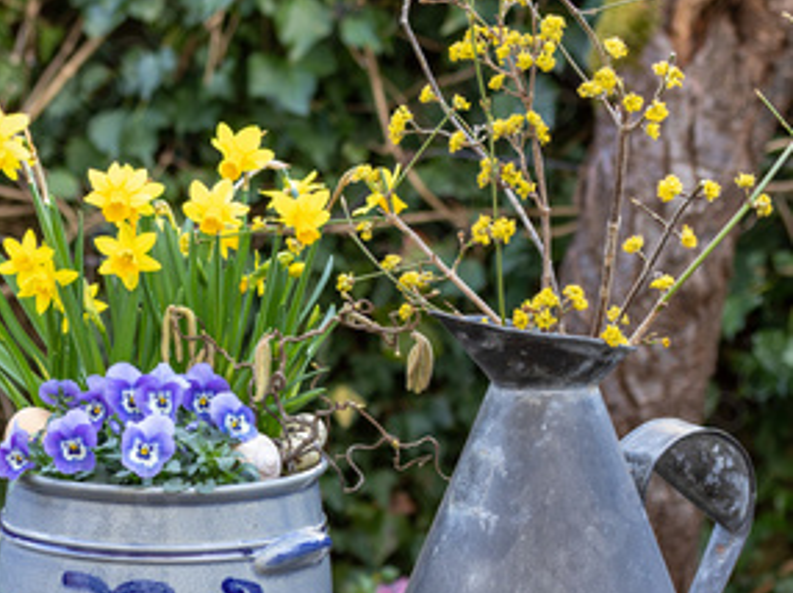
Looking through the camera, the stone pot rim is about 1.4 meters away.
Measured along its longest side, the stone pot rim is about 0.2 meters.
